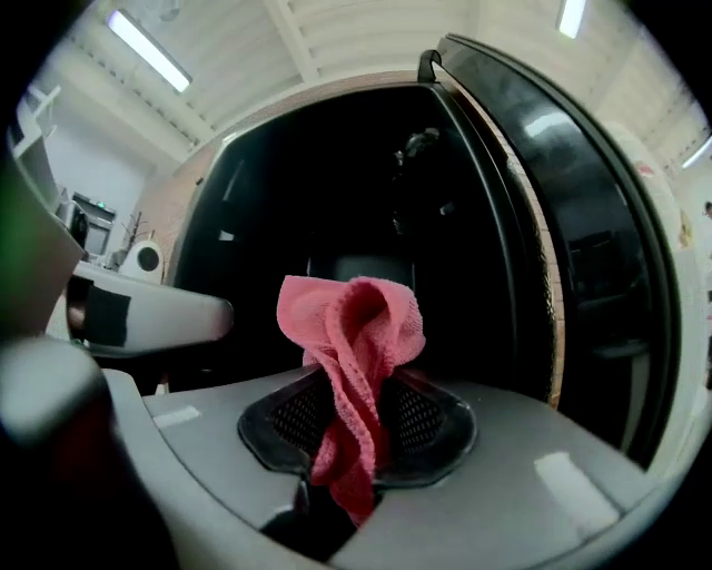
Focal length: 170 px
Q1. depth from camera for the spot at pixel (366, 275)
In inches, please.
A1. 16.5 inches.

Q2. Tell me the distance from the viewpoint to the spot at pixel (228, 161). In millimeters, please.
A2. 201 millimeters.

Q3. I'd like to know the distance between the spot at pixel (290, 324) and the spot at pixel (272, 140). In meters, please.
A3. 0.282 meters.

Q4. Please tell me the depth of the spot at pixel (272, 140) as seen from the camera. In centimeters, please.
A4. 19.9 centimeters.

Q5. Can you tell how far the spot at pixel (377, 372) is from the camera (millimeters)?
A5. 81 millimeters.

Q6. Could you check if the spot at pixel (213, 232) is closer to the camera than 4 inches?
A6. No.

